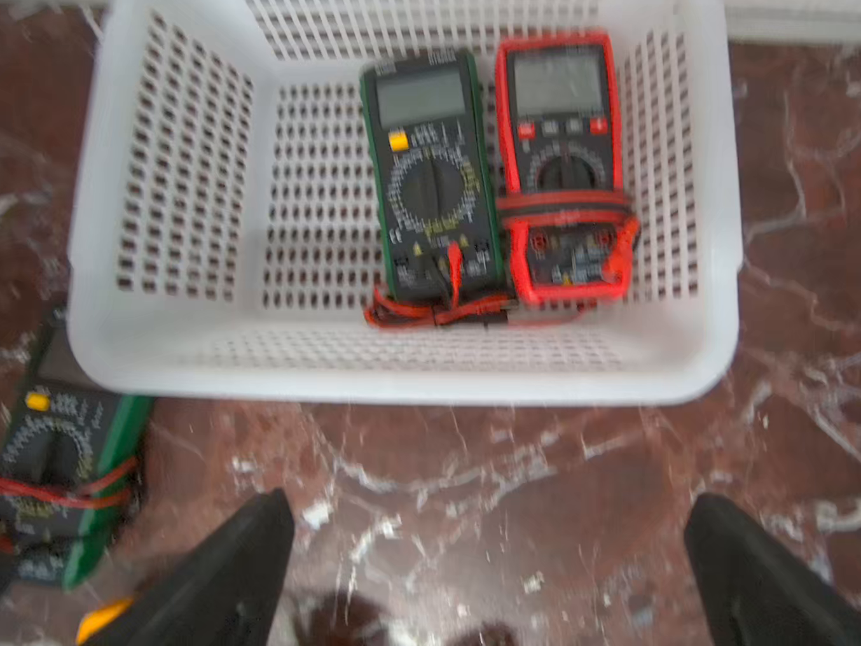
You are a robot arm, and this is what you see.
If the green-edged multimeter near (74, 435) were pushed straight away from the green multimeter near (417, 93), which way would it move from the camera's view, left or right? Left.
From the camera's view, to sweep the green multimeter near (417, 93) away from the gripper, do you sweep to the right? No.
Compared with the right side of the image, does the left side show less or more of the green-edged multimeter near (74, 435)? More.
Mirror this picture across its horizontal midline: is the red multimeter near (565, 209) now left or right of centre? Right.
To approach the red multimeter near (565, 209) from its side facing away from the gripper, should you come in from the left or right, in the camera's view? Right.
